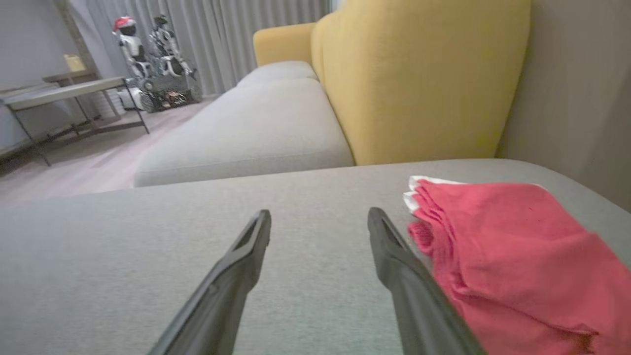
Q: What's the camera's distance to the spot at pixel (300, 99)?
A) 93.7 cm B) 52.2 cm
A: A
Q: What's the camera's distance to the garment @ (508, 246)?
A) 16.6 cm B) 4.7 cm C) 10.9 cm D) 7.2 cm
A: A
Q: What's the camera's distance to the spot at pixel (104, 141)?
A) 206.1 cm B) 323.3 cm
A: A
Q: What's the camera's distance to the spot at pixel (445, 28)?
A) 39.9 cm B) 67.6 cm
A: A
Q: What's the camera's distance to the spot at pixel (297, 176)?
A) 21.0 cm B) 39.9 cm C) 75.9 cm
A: B
